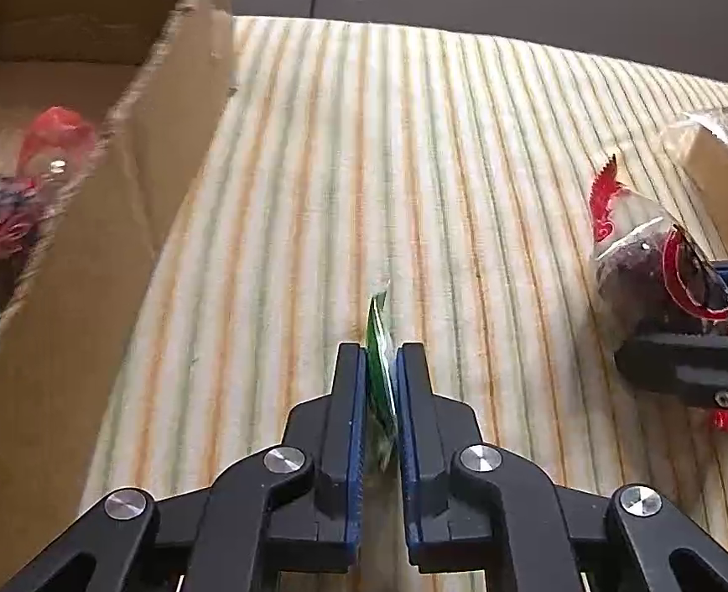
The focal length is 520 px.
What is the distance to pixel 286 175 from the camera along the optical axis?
0.567 feet

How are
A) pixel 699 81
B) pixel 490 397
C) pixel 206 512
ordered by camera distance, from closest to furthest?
1. pixel 206 512
2. pixel 490 397
3. pixel 699 81

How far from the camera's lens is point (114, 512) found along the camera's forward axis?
0.07 meters

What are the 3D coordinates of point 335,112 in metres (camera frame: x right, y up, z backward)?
(-0.011, 0.070, -0.190)

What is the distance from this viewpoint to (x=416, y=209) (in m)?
0.17

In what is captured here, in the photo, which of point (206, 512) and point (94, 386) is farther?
point (94, 386)

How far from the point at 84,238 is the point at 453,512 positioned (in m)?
0.09

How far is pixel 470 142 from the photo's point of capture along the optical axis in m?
0.19

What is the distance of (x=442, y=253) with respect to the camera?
162 millimetres

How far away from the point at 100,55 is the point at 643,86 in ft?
0.89

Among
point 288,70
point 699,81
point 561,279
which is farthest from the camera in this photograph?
point 699,81

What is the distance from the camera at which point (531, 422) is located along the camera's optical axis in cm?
13.6

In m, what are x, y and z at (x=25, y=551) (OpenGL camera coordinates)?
(-0.067, -0.054, -0.078)

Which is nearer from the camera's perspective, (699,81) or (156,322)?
(156,322)

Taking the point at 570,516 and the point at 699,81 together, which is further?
the point at 699,81

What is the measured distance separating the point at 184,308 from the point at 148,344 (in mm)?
15

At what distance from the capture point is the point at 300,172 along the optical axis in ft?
0.57

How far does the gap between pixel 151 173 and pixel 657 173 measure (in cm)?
19.7

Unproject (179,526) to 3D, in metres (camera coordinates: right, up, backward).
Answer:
(-0.028, -0.036, -0.070)

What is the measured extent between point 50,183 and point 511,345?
5.83 inches

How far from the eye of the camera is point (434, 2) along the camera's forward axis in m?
0.50

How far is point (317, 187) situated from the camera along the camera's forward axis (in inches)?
6.73

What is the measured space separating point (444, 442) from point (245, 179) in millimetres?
117
